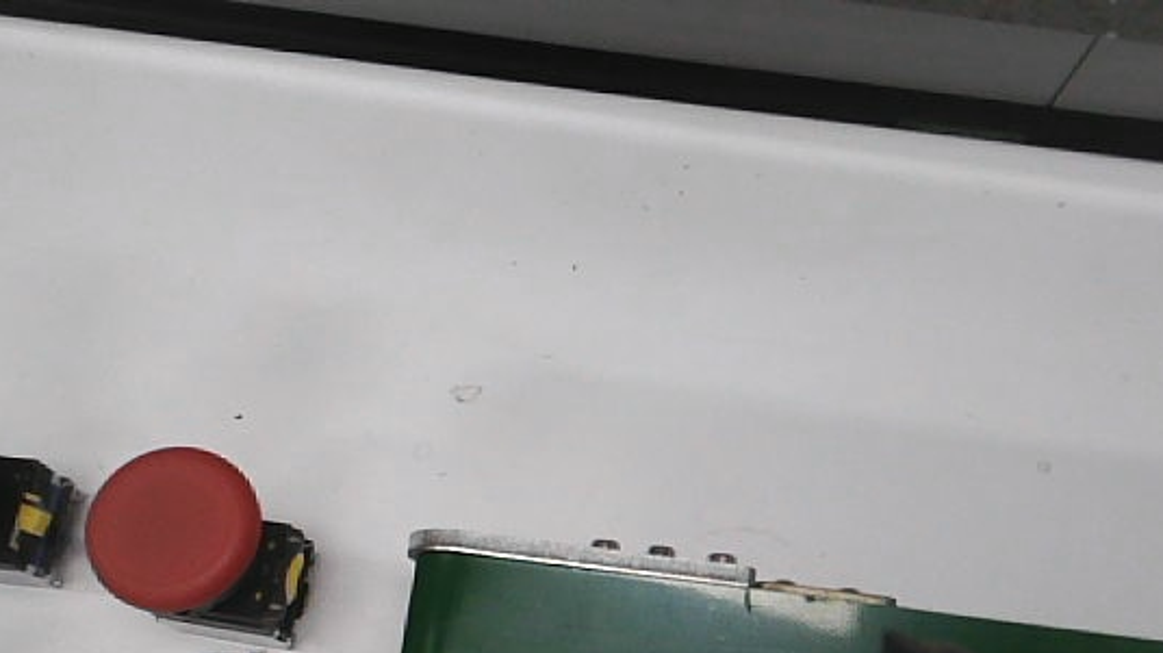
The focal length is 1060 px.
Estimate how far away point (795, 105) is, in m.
0.373
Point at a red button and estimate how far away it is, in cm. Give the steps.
Pixel: (174, 515)
Edges: (87, 529), (261, 529)
Apparent size = 261 − 87 = 174 px
Physical size ≈ 3.8 cm
Distance = focal length × physical size / apparent size = 1060 × 3.8 / 174 = 23.1 cm
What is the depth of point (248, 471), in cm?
32.4
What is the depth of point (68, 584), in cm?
31.1
